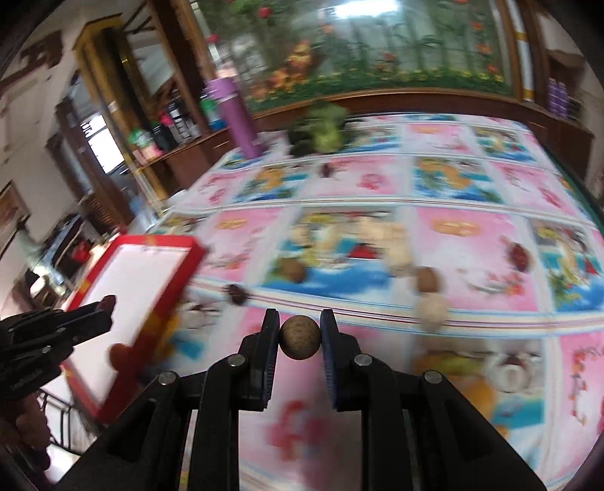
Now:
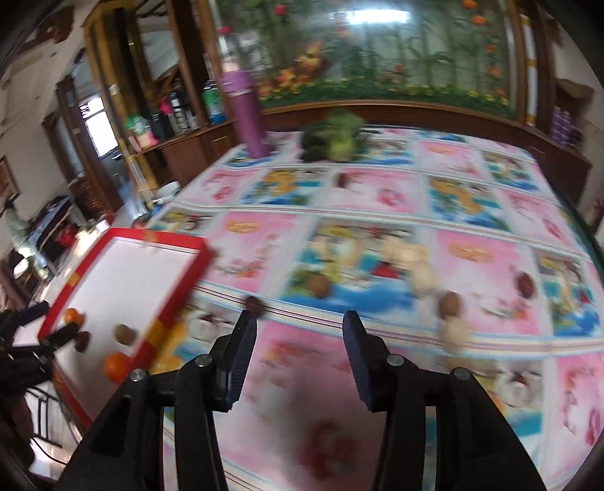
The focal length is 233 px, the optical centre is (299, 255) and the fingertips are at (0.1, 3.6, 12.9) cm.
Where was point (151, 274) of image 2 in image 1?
[150, 273]
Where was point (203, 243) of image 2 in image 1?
[194, 241]
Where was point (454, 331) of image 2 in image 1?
[434, 308]
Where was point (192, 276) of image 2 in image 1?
[186, 272]
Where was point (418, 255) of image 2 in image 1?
[396, 234]
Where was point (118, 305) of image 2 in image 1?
[122, 304]
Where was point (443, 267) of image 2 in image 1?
[425, 244]
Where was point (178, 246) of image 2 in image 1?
[173, 247]
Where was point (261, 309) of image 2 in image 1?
[243, 296]
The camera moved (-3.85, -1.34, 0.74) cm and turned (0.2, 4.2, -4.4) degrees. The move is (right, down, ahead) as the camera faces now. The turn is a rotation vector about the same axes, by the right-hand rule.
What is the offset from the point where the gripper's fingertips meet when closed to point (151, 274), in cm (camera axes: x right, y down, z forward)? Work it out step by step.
Same point in image 1: (150, 273)
Lens distortion: too large to triangulate
Depth ≈ 26.5 cm
Right of the camera ≈ -19.6 cm
Down from the camera ≈ 2.5 cm
Offset = (right, down, depth) - fingertips = (-19.6, 2.5, 26.5) - (0.1, 3.6, 12.9) = (-19.7, -1.1, 13.6) cm
If I closed now, would that point be between the fingertips? no
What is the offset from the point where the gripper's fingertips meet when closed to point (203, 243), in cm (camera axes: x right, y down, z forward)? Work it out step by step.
Same point in image 1: (194, 241)
Lens distortion: too large to triangulate
Depth ≈ 25.2 cm
Right of the camera ≈ -11.0 cm
Down from the camera ≈ -1.4 cm
Offset = (right, down, depth) - fingertips = (-11.0, -1.4, 25.2) - (0.1, 3.6, 12.9) = (-11.1, -5.0, 12.3) cm
If I closed now, would that point be between the fingertips? no
